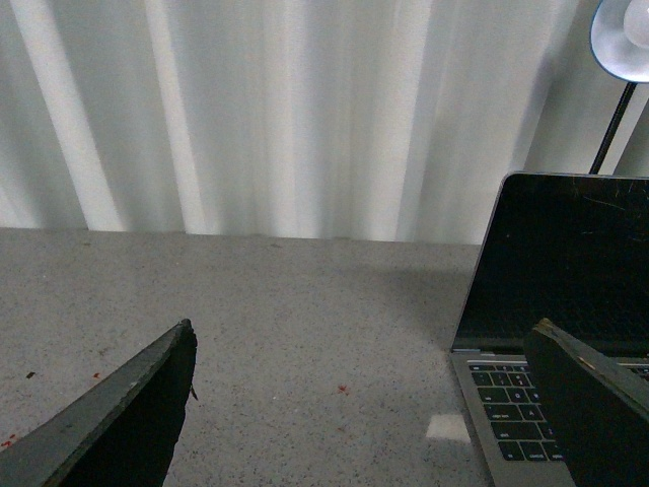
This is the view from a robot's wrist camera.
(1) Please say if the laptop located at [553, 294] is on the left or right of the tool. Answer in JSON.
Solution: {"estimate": "right"}
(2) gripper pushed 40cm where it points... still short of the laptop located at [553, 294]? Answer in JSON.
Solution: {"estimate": false}
